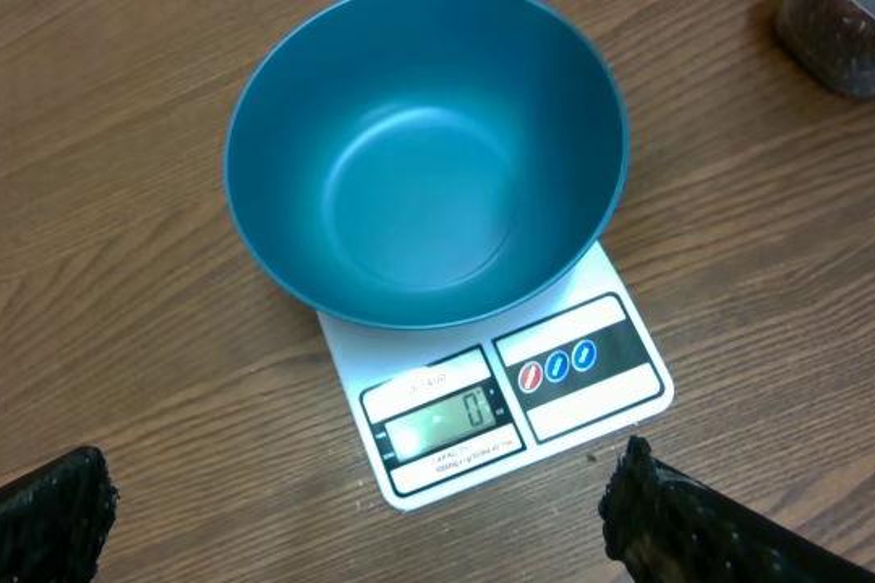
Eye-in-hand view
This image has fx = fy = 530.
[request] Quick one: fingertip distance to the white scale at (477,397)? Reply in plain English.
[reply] The white scale lies roughly 179 millimetres from the fingertips.
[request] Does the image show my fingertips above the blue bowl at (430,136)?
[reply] No.
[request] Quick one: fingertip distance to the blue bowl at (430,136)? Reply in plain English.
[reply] The blue bowl lies roughly 231 millimetres from the fingertips.
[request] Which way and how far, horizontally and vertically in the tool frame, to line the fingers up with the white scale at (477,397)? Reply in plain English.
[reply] Aligning the claw with the white scale at (477,397) in the gripper's frame takes 55 millimetres right and 92 millimetres down.
